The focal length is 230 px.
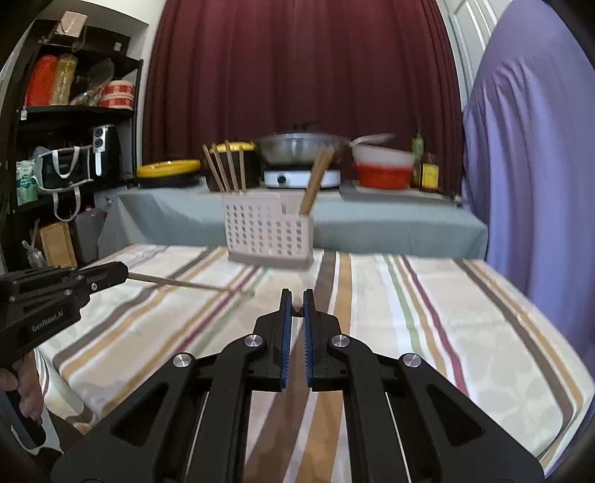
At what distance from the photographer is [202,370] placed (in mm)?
62

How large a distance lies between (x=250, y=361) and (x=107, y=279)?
14.2cm

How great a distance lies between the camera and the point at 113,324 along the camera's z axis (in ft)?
0.798

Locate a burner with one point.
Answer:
(301, 179)

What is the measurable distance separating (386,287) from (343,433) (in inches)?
10.71

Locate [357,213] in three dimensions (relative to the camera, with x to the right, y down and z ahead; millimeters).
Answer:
(154, -66, 568)

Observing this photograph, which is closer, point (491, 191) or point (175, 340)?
point (175, 340)

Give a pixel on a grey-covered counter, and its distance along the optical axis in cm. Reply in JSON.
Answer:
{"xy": [391, 219], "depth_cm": 53.6}

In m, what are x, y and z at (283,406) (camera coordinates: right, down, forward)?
(-0.013, 0.150, 0.165)

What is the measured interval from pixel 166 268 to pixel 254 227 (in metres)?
0.223

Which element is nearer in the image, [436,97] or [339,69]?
[436,97]

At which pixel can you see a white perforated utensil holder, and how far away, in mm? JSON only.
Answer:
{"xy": [266, 232], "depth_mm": 440}

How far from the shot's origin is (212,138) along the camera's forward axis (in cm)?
109.3

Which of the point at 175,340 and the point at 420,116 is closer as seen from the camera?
the point at 175,340

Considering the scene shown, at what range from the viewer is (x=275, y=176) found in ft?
2.146

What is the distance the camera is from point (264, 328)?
8.7 centimetres

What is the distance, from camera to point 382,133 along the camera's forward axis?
3.114ft

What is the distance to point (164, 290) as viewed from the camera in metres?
0.353

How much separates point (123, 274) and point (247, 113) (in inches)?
44.39

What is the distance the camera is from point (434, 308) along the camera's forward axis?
0.294 meters
